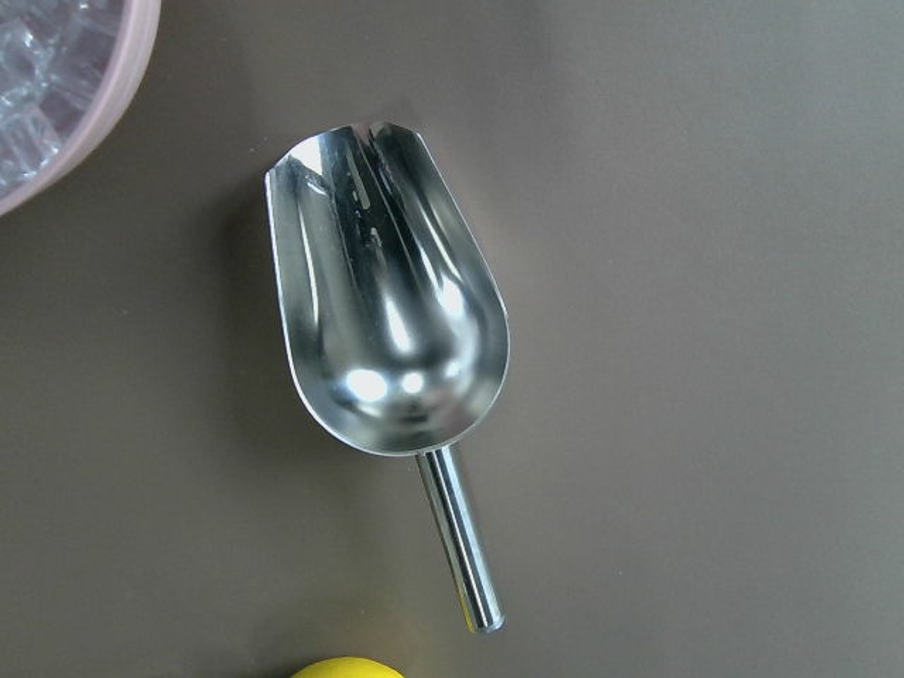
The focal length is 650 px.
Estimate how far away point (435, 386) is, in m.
0.309
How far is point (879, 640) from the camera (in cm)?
40.0
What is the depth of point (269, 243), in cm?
30.8
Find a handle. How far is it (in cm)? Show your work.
Position in the image: (447, 495)
Edges: (433, 451), (488, 632)
Apparent span = √((488 - 433)² + (632 - 451)²) = 189 px
True span ≈ 9.1 cm
Distance from the camera = focal length × true span / apparent span = 650 × 9.1 / 189 = 31.3 cm
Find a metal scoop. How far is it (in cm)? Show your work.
Position in the image: (393, 311)
Edges: (300, 396), (506, 365)
Apparent span = √((506 - 300)² + (396 - 365)²) = 208 px
True span ≈ 9.1 cm
Distance from the camera = focal length × true span / apparent span = 650 × 9.1 / 208 = 28.4 cm
